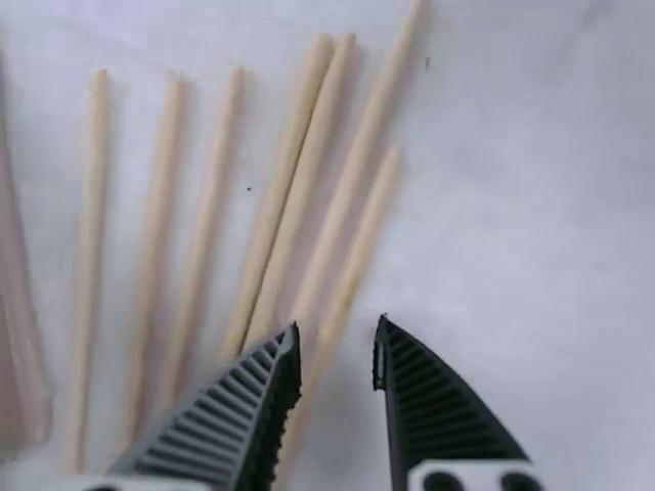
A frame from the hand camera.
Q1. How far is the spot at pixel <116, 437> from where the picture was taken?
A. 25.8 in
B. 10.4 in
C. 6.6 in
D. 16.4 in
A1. C

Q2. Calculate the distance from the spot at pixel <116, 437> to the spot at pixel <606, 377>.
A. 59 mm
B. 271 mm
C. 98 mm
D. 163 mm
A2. D

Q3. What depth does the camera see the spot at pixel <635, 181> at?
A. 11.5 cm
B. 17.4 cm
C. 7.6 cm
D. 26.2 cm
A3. A

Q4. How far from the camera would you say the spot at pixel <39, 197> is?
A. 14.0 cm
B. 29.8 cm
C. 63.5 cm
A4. A

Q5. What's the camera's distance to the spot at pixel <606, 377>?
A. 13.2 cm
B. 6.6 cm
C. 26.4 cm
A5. A

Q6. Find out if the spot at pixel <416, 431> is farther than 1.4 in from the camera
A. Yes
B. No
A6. A

